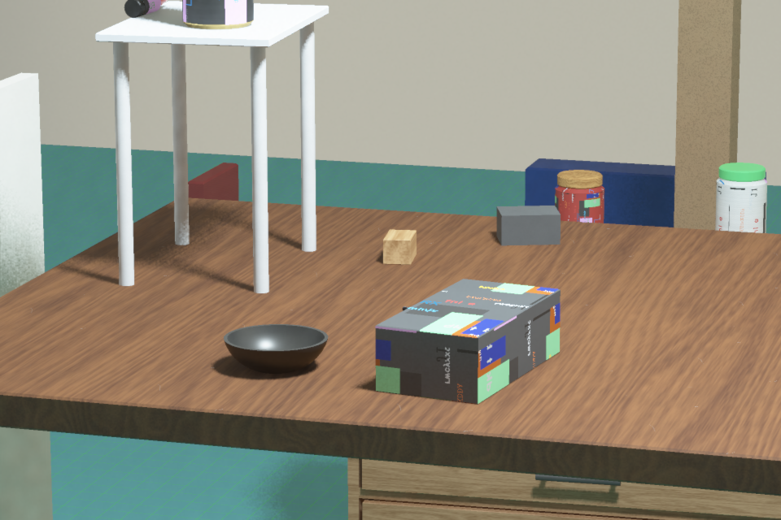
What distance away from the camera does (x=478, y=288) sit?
2309 millimetres

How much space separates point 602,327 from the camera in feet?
7.886

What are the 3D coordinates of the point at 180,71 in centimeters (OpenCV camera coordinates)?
(-20.7, -18.5, 268.0)

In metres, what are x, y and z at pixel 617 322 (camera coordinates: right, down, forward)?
(0.201, 0.056, 2.417)

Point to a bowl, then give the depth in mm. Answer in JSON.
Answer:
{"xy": [276, 347], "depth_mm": 2304}

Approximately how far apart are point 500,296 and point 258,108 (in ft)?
1.110

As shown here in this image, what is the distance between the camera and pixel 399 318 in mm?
2211

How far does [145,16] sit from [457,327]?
572 millimetres

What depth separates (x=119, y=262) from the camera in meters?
2.554

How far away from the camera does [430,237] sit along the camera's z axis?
2.750 m

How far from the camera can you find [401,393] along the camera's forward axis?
2.195 m

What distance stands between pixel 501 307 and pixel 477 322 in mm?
52

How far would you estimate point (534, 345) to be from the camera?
7.438 ft

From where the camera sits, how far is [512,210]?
2.733 meters

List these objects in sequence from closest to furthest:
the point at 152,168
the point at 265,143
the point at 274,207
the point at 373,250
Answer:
the point at 265,143 → the point at 373,250 → the point at 274,207 → the point at 152,168

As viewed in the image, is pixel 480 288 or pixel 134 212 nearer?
pixel 480 288

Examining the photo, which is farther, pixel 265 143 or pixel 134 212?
pixel 134 212

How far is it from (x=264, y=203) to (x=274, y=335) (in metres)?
0.232
